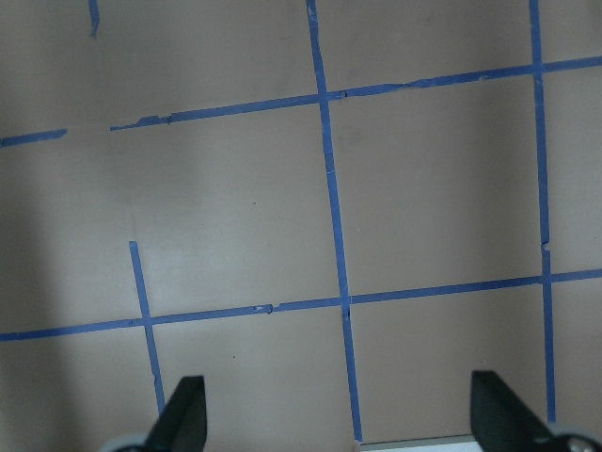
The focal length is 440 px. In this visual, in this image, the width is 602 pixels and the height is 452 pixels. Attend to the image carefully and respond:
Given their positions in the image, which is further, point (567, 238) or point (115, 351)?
point (115, 351)

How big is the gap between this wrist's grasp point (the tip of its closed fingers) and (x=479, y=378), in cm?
5.0

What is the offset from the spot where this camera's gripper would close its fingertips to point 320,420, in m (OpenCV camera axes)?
(0.010, 0.188, 0.393)

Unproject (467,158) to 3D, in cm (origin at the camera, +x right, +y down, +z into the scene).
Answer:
(18.8, -7.7, 49.8)

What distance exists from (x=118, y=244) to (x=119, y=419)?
23.1cm

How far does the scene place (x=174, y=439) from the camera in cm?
11.2

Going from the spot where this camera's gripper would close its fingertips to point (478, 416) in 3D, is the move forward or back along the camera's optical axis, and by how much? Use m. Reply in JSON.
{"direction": "back", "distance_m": 0.020}

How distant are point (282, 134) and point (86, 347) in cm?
36.4

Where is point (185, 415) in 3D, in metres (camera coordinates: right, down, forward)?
(-0.033, 0.053, 0.122)

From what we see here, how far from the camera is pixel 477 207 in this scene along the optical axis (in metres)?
0.506

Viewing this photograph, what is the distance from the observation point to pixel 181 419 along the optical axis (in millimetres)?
118

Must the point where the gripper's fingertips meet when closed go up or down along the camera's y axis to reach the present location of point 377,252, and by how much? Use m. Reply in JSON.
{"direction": "up", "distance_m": 0.026}

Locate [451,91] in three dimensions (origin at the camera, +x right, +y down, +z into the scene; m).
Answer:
(0.165, -0.150, 0.488)

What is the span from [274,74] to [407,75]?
0.490 feet

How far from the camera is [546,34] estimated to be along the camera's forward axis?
47.5cm

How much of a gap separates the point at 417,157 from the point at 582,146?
0.185 metres

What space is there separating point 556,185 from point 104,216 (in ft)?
1.736

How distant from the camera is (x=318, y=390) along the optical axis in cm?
54.8

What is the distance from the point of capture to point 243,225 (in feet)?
1.708

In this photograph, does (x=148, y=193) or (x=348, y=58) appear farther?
(x=148, y=193)

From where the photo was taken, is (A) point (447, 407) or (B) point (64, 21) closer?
(B) point (64, 21)

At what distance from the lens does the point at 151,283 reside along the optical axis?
536 mm

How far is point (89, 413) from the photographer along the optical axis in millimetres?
566

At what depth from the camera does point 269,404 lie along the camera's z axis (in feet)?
1.815

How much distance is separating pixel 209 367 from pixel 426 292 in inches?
11.19
